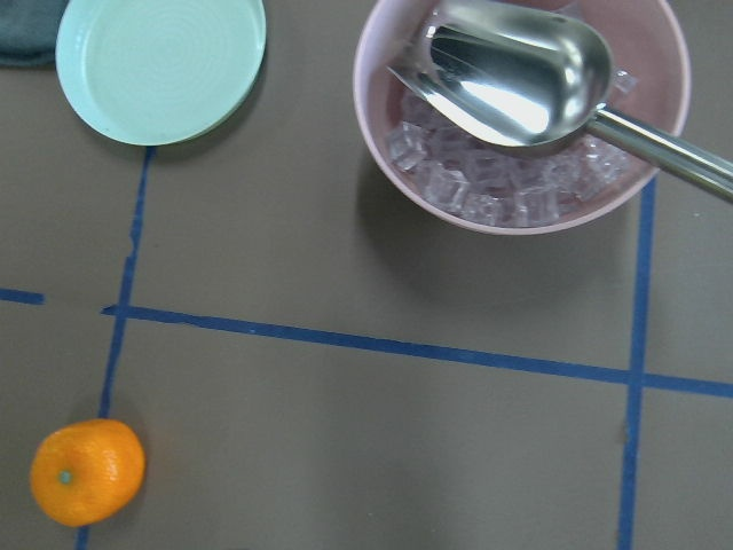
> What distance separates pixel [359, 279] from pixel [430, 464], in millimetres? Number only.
149
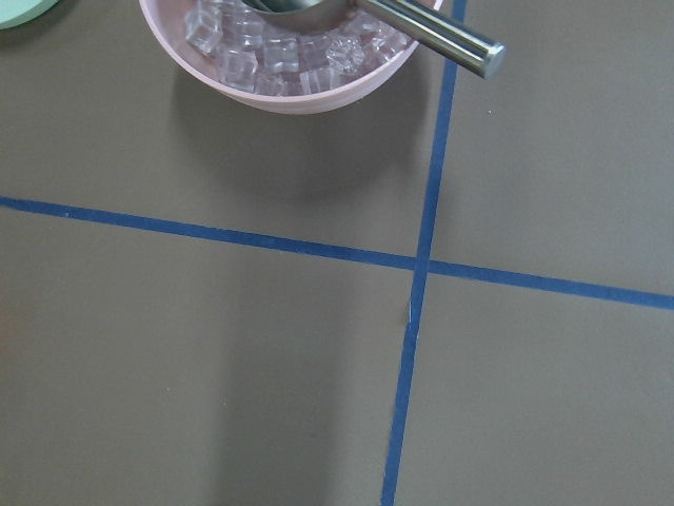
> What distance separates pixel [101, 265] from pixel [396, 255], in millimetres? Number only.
235
